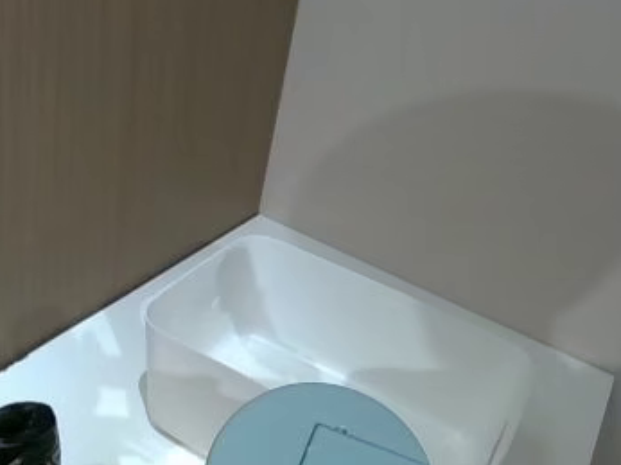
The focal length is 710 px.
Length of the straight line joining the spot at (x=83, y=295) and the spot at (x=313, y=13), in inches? 16.5 inches
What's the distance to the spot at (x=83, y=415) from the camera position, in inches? 23.9 inches
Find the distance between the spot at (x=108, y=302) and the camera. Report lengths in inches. 29.5 inches
